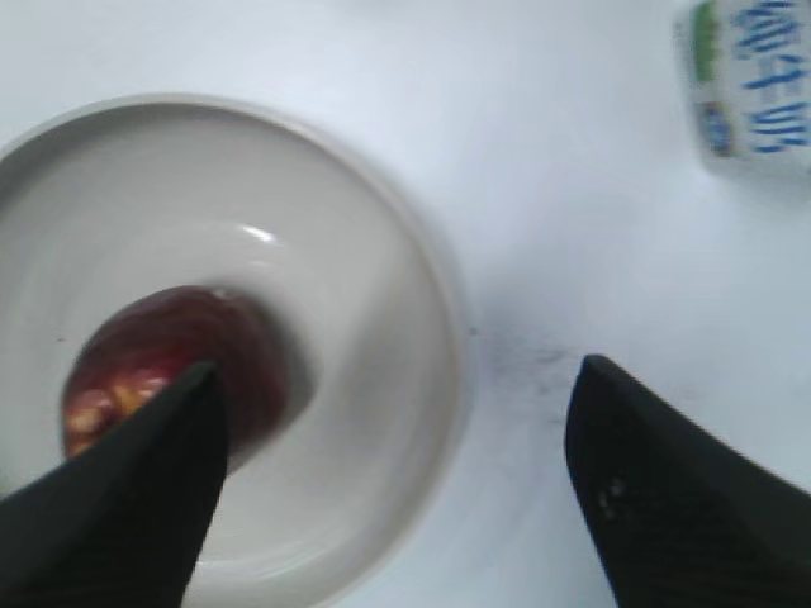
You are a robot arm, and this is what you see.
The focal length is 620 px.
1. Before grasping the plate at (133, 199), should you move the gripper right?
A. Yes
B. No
B. No
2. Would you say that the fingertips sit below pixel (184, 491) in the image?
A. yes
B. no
B. no
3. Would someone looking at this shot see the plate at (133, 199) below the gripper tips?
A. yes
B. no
B. no
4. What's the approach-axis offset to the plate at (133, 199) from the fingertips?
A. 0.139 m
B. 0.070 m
A. 0.139 m
